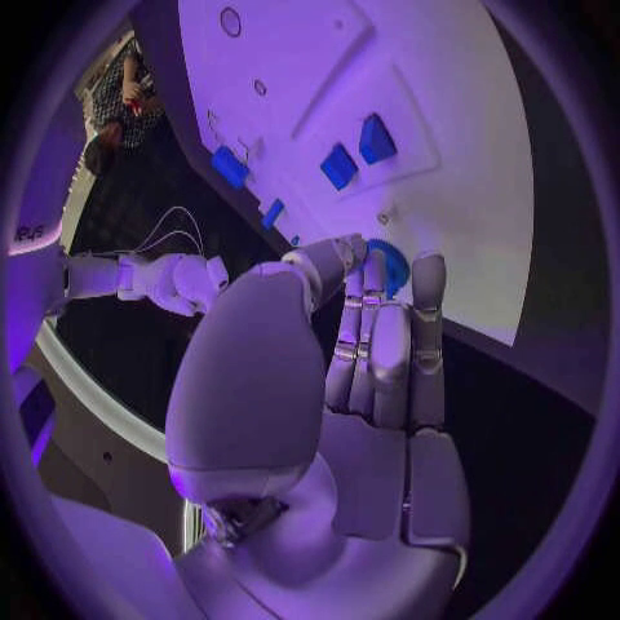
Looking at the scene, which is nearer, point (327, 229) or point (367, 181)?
point (367, 181)

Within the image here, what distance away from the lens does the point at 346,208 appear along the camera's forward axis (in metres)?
0.160

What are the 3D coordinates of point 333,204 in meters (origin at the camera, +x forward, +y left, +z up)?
(0.170, -0.023, 0.088)

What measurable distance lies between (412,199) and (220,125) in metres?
0.214

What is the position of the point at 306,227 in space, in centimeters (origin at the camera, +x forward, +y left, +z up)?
(26.0, 0.8, 10.1)

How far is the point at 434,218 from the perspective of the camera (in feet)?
0.318

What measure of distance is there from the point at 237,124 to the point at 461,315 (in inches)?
11.56

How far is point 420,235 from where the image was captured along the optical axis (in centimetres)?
11.8

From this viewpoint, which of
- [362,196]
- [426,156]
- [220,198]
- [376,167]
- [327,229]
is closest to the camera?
[426,156]

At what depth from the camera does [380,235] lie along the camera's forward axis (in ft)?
0.519

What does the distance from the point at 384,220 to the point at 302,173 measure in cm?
9.5

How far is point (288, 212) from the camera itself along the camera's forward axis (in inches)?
10.23

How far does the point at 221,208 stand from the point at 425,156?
68.7 cm

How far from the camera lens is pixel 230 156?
20.9cm

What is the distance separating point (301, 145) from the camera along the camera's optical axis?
0.127m

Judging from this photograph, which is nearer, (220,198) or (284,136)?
(284,136)

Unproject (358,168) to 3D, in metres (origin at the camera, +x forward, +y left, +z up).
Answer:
(0.106, -0.033, 0.080)

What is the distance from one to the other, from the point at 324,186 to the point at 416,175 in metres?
0.093

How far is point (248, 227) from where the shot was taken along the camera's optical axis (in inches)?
25.50

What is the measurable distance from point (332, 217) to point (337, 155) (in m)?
0.093

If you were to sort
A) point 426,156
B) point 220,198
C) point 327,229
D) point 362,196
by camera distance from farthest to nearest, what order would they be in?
point 220,198, point 327,229, point 362,196, point 426,156

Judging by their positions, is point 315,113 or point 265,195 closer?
point 315,113

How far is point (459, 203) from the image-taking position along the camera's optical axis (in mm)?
75
